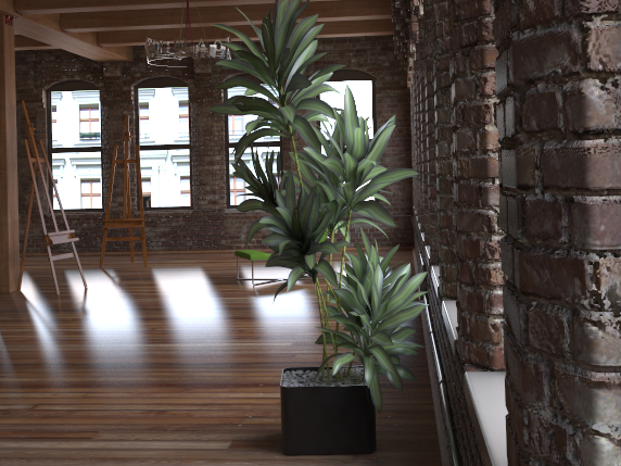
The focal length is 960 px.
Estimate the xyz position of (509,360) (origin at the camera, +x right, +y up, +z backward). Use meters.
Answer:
(0.33, -0.21, -1.60)

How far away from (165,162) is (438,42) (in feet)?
38.0

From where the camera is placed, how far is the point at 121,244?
1546 cm

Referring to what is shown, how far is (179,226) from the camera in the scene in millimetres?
15358

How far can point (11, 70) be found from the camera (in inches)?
420

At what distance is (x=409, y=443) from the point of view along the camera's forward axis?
4532mm

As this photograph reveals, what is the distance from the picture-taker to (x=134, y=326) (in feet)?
26.7

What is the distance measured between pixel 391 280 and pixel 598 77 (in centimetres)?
353

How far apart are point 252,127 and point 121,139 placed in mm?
11611

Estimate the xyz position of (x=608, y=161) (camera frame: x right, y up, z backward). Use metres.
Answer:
(0.39, 0.09, -1.27)

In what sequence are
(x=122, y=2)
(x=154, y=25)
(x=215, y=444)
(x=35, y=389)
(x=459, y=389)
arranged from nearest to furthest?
(x=459, y=389)
(x=215, y=444)
(x=35, y=389)
(x=122, y=2)
(x=154, y=25)

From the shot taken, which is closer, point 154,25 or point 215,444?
point 215,444

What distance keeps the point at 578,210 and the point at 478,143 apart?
1.49m

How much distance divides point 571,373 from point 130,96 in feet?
47.5

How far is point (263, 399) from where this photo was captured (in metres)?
5.46

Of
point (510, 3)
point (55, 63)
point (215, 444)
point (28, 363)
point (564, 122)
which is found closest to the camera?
point (564, 122)

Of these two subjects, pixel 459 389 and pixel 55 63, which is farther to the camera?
pixel 55 63

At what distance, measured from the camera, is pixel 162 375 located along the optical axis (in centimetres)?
616

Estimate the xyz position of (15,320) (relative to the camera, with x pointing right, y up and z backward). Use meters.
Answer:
(-2.62, -0.78, -8.60)

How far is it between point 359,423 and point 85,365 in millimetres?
2776

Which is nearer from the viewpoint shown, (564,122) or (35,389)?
(564,122)

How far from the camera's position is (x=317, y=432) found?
172 inches

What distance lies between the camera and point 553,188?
4.41 ft
